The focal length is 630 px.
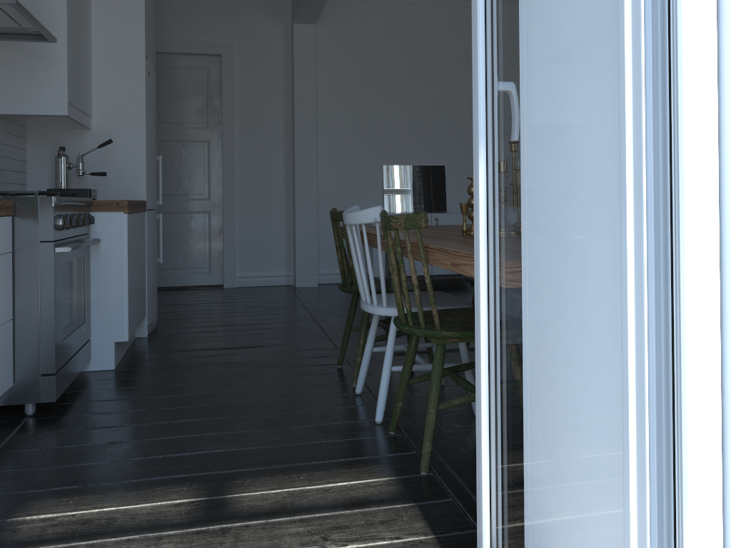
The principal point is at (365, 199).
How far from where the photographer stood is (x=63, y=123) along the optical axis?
3.91 meters

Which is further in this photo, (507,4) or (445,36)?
(507,4)

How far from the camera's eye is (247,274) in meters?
6.39

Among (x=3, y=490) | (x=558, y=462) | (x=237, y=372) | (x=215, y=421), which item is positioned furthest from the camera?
(x=558, y=462)

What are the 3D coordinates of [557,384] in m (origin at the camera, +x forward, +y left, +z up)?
(13.58, -4.15, -4.00)

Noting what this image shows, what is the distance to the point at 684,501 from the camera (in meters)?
0.73

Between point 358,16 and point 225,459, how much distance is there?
5366mm

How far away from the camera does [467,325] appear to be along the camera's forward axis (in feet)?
6.85

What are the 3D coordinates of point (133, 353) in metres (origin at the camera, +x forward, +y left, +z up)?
(3.60, 1.33, -0.89)

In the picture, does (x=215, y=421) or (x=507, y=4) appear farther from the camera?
(x=507, y=4)

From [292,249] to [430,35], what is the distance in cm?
275

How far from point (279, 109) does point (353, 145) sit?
856 mm

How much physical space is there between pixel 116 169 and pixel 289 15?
10.3 ft

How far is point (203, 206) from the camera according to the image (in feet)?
20.8

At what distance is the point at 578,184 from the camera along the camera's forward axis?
14742 mm

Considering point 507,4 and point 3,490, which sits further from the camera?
point 507,4

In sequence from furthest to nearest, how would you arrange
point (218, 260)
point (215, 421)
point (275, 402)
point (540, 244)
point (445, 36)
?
point (540, 244) → point (445, 36) → point (218, 260) → point (275, 402) → point (215, 421)

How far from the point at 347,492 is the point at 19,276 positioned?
1.59 meters

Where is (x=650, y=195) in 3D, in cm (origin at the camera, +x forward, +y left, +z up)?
(80, -36, 1)

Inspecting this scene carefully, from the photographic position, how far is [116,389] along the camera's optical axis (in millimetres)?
2898

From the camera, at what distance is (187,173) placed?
632cm

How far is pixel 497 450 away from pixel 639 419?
12088mm

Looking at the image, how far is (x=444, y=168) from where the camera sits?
6852 mm
